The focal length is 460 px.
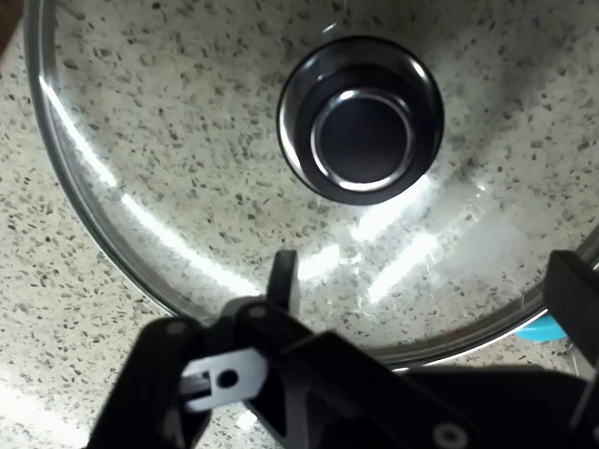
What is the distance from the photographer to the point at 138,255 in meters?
0.234

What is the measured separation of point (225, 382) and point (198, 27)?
142 mm

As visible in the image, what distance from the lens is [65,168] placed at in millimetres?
212

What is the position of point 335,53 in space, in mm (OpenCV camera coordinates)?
(11, -53, 142)

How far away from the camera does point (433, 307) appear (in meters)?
0.233

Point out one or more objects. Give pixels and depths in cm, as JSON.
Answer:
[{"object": "lid", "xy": [367, 119], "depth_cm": 14.0}]

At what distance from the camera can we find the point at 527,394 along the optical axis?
3.40 inches

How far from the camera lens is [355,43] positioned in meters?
0.143

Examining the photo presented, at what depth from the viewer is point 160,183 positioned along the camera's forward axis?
218 mm

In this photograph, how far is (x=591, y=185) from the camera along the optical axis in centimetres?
20.0

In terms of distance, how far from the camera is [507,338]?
238 millimetres

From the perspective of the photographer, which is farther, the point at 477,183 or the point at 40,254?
the point at 40,254

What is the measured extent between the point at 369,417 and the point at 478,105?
15.7 centimetres

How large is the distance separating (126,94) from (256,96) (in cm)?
5.5

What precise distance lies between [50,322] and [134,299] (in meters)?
0.049

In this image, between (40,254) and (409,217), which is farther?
(40,254)

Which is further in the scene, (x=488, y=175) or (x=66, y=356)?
(x=66, y=356)

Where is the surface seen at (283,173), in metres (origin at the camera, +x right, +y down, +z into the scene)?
(-0.007, -0.023, 0.211)
